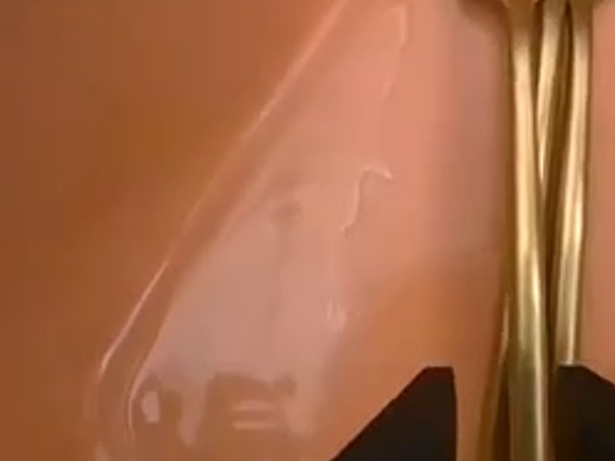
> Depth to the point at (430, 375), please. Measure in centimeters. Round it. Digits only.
10
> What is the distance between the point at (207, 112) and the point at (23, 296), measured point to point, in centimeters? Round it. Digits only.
5
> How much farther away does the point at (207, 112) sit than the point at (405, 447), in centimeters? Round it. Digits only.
8
